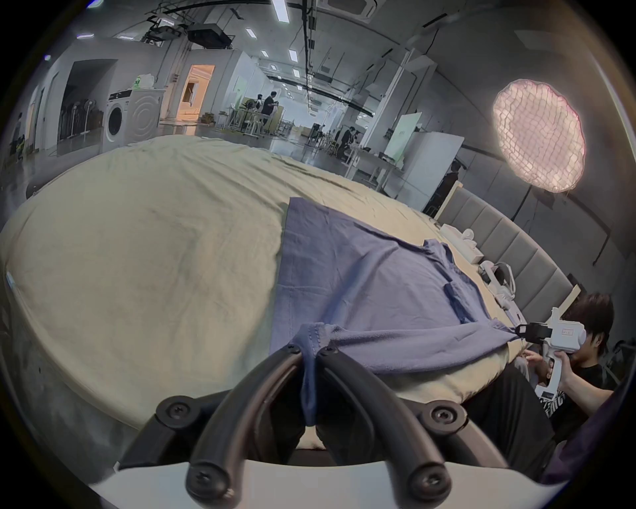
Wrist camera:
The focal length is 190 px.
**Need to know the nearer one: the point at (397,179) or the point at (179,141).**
The point at (179,141).

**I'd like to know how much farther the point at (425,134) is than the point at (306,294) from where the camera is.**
Roughly 2781 mm.

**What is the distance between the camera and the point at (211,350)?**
Roughly 136 mm.

